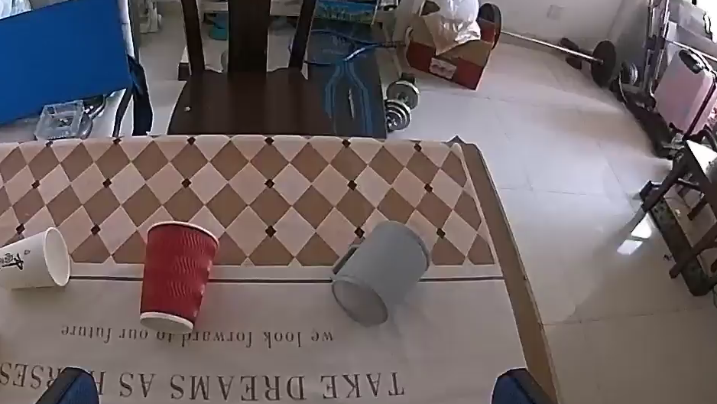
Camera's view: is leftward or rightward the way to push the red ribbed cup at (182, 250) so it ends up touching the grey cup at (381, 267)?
rightward

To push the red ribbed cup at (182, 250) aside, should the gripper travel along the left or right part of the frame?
left

